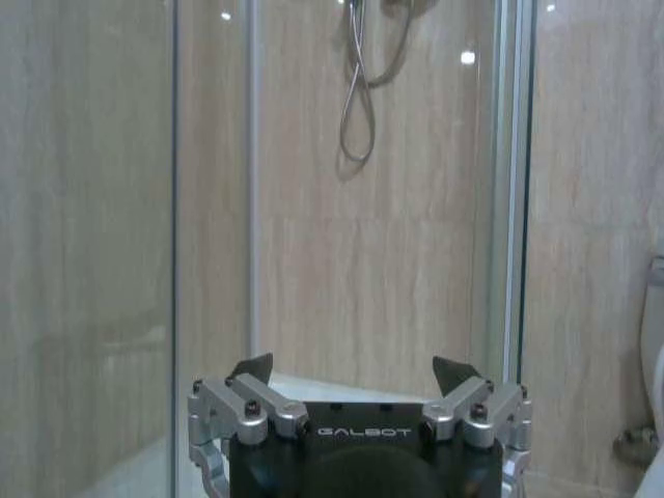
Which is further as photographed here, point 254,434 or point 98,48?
point 98,48

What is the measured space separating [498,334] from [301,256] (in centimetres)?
71.0

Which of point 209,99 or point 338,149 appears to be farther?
point 338,149

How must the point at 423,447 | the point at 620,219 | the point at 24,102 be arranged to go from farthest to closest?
1. the point at 620,219
2. the point at 24,102
3. the point at 423,447

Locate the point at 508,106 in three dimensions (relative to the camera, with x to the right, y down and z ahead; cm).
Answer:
(53.4, -34.2, 103.6)

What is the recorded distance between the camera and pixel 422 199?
3.798 ft

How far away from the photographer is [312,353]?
1.261 metres

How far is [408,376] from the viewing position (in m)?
1.170

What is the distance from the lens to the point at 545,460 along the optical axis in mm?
1052

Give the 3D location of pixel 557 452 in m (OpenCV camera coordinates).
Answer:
(0.690, 0.466, 1.042)

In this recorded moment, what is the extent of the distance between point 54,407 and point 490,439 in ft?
2.475

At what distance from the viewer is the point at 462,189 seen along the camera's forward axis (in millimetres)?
1125

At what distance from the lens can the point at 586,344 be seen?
1.024 metres

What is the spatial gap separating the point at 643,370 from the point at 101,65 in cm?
143.9

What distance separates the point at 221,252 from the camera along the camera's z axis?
43.52 inches

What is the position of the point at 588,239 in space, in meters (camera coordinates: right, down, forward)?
(0.773, -0.034, 1.024)

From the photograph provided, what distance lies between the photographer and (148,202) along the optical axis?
718 mm

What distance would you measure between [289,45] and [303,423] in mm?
1317

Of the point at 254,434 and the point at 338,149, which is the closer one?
the point at 254,434

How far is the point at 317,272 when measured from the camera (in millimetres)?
1254

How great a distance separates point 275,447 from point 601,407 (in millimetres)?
1239

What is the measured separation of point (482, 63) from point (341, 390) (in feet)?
3.157

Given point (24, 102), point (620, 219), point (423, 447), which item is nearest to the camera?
point (423, 447)
